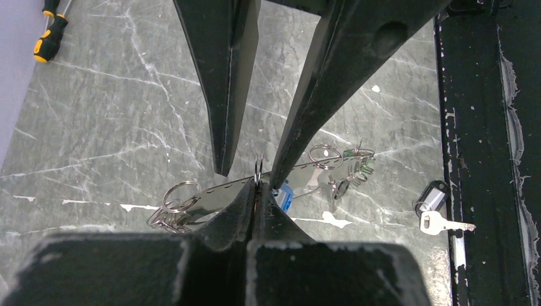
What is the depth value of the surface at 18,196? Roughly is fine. 46cm
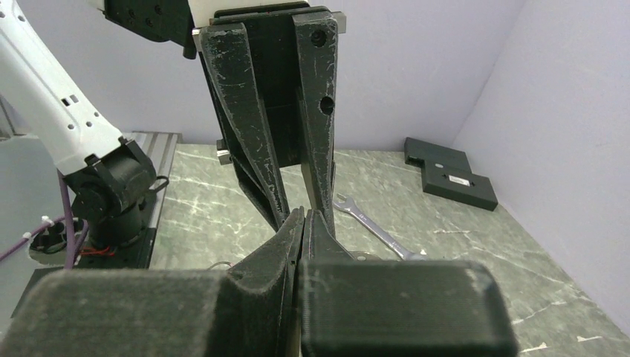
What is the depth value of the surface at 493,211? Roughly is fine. 70cm
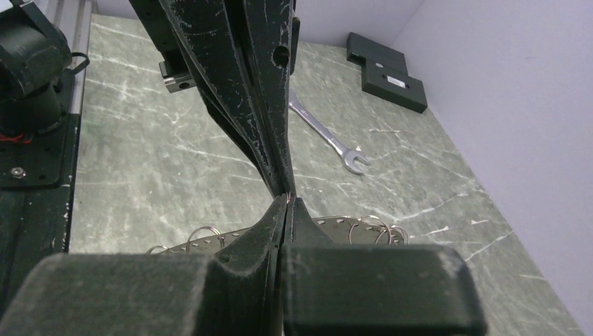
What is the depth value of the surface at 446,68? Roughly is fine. 71cm
